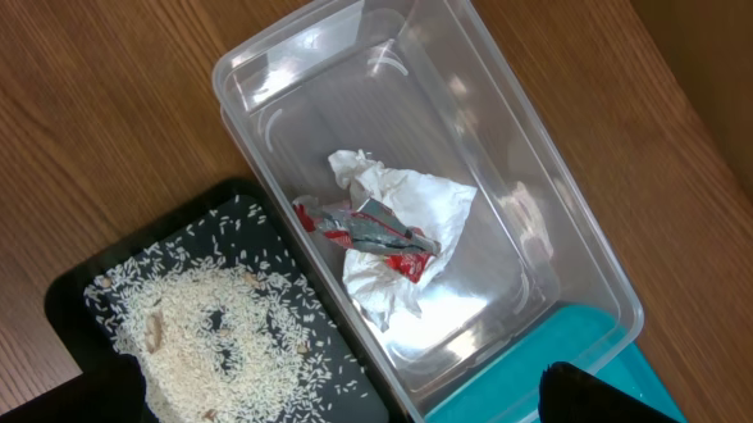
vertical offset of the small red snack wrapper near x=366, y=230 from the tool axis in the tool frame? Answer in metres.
0.051 metres down

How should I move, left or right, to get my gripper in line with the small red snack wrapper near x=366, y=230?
right

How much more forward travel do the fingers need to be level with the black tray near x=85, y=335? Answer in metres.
0.196 metres

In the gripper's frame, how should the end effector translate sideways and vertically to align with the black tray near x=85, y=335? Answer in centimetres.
21.3 centimetres left and 15.3 centimetres down

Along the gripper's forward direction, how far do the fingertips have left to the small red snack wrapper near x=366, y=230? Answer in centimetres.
18.5 centimetres

